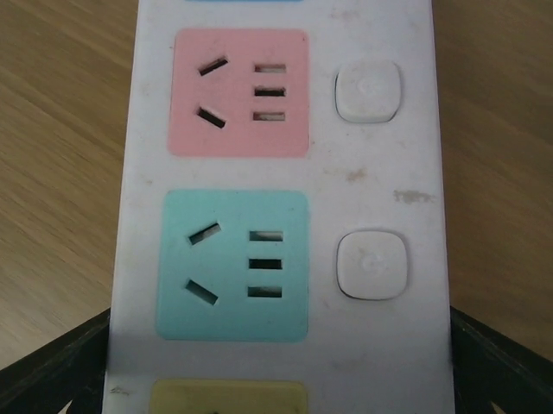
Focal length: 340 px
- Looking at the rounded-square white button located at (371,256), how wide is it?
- 15mm
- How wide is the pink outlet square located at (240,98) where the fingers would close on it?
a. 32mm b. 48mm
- a. 32mm
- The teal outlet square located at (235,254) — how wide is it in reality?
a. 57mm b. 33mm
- b. 33mm
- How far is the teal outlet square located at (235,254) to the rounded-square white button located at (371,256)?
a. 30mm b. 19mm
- a. 30mm
